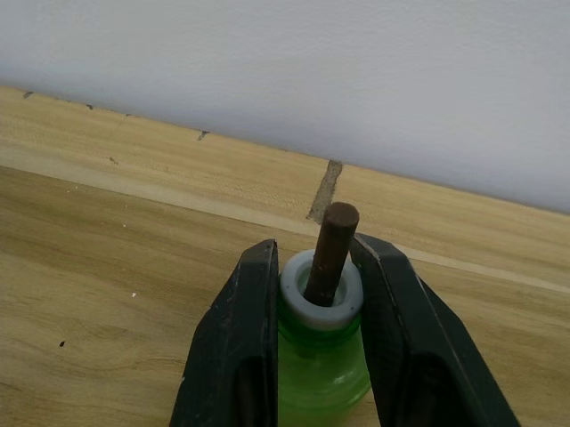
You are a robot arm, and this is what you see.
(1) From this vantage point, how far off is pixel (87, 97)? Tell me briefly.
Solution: 218 mm.
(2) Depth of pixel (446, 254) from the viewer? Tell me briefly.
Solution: Estimated at 166 mm.
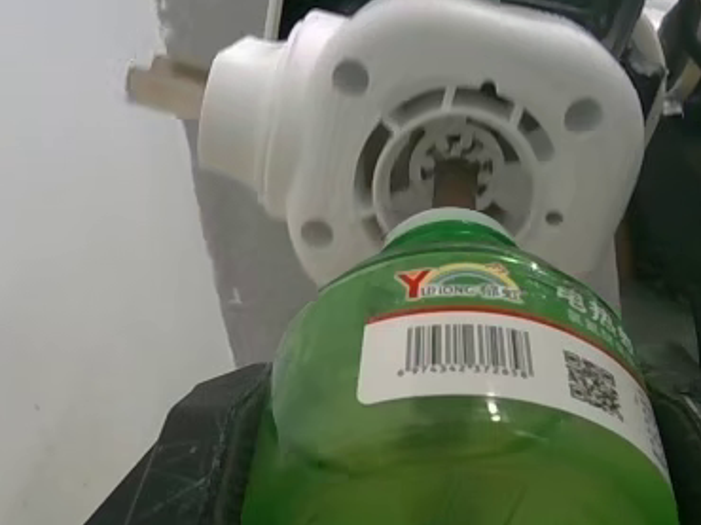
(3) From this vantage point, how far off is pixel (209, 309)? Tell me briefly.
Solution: 691 mm.
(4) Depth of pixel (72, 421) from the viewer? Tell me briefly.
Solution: Estimated at 410 mm.
